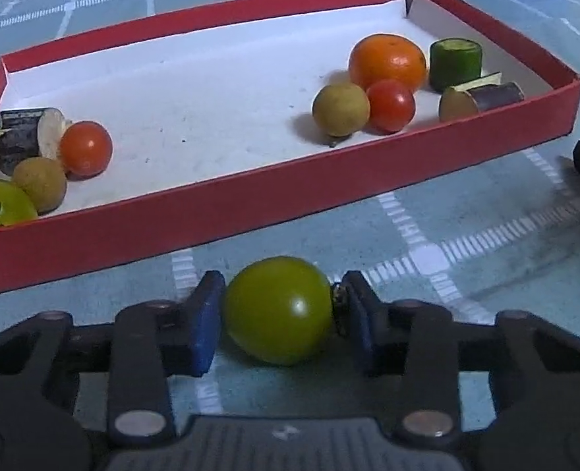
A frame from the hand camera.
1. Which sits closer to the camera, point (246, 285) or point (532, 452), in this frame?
point (532, 452)
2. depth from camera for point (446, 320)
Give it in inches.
3.8
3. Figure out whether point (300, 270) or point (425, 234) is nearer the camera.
point (300, 270)
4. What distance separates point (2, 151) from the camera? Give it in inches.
8.1
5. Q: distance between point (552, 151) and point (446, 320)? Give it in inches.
7.2
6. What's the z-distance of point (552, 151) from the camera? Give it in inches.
9.2
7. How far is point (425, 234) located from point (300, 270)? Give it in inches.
3.0
